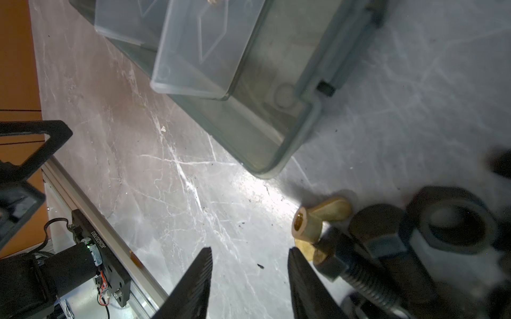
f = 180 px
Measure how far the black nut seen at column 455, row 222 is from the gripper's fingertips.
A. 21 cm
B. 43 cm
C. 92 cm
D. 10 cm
D
